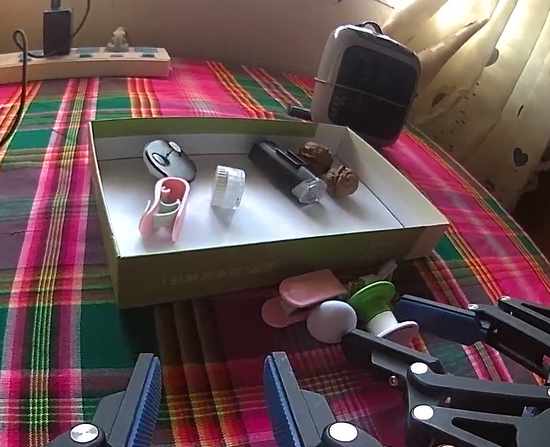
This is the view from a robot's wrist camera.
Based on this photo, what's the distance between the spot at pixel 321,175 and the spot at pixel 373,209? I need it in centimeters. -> Roughly 5.3 cm in a straight line.
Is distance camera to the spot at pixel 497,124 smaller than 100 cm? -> yep
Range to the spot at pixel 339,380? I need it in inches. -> Approximately 6.7 in.
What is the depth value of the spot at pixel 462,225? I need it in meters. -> It's roughly 0.357 m from the lens.
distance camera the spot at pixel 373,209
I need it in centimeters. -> It's 31.0 cm away.
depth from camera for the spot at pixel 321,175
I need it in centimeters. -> Estimated at 31.5 cm.
